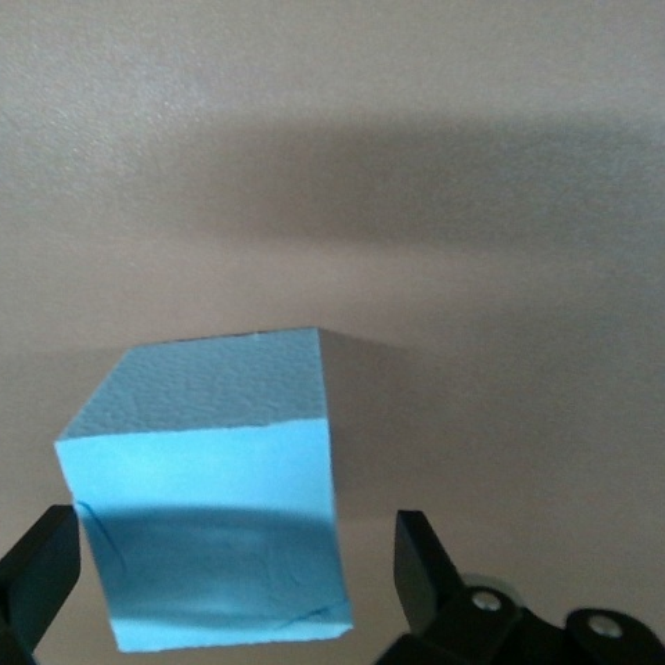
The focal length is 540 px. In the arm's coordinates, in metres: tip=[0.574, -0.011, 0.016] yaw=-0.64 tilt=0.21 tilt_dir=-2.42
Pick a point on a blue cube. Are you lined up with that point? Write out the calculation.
Blue cube: pixel (214, 491)
Going straight down, the gripper lands at: (238, 541)
Error right in the image ≈ 0.001 m
Error up in the image ≈ 0.046 m
Image right, in the arm's axes = (cos(yaw), sin(yaw)) = (cos(-0.64), sin(-0.64)) = (0.802, -0.597)
Image up, in the arm's axes = (-sin(yaw), cos(yaw)) = (0.597, 0.802)
Move = error right × image right + error up × image up = 0.001 × (0.802, -0.597) + 0.046 × (0.597, 0.802) = (0.028, 0.036) m
Target = tip + move = (0.574, -0.011) + (0.028, 0.036) = (0.602, 0.025) m
Distance to move = √(0.028² + 0.036²) = 0.046 m
Lined up (within 0.02 m)? 0.046 ≥ 0.02, so no
